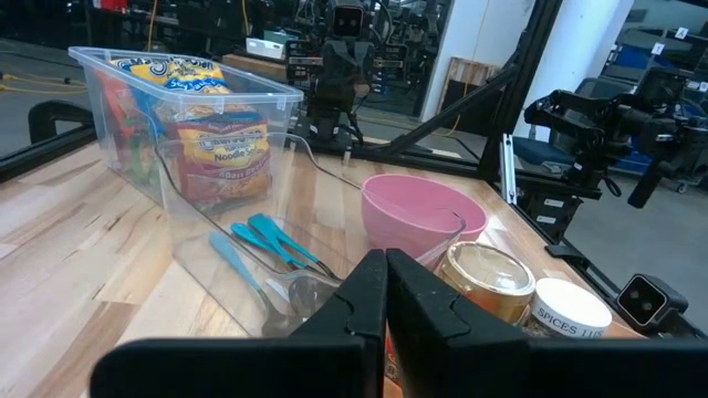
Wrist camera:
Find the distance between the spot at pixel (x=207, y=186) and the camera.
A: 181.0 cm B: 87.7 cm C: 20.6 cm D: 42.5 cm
D: 42.5 cm
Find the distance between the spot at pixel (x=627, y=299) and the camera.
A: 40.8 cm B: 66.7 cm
A: 40.8 cm
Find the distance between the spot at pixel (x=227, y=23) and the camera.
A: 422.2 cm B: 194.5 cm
A: 422.2 cm
